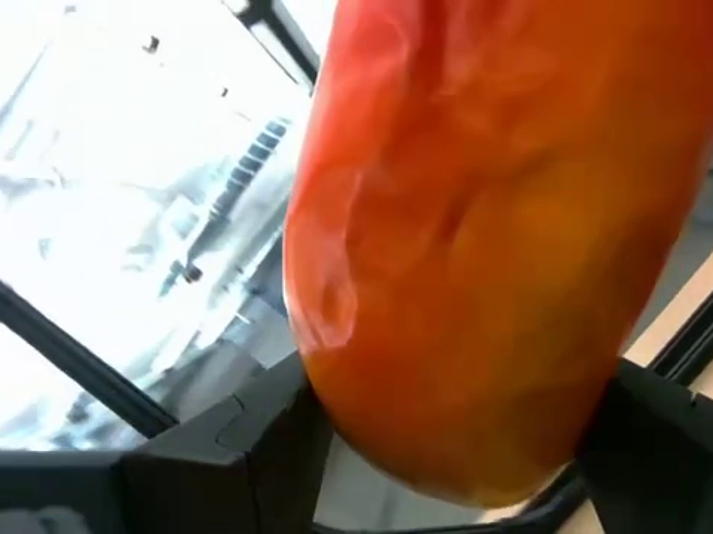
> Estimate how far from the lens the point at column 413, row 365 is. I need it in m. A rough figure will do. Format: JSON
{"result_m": 0.07}
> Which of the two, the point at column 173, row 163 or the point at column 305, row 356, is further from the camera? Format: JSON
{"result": "point at column 173, row 163"}
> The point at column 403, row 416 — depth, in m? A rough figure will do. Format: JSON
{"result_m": 0.07}
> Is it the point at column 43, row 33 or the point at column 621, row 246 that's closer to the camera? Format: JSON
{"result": "point at column 621, row 246"}
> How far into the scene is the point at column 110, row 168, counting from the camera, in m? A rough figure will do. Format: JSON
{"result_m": 3.12}
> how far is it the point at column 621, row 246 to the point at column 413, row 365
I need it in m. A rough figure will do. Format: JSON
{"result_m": 0.03}
